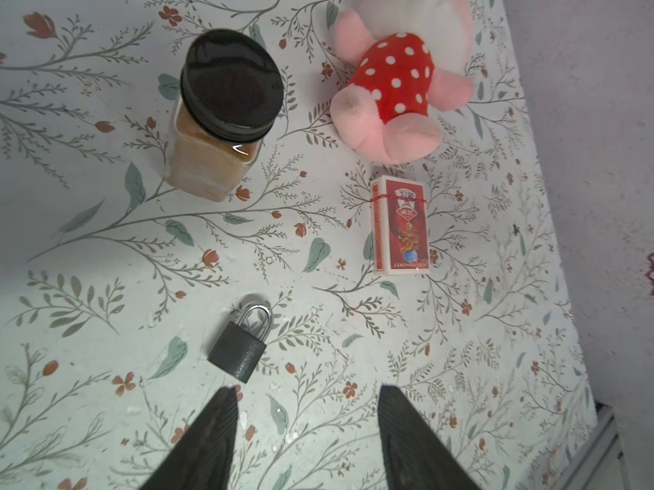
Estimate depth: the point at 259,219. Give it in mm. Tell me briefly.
226mm.

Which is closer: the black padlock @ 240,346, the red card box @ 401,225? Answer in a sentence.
The closer one is the black padlock.

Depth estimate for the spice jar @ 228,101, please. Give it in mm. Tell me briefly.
116mm, roughly.

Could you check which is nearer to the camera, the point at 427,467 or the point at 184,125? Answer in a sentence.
It's the point at 427,467.

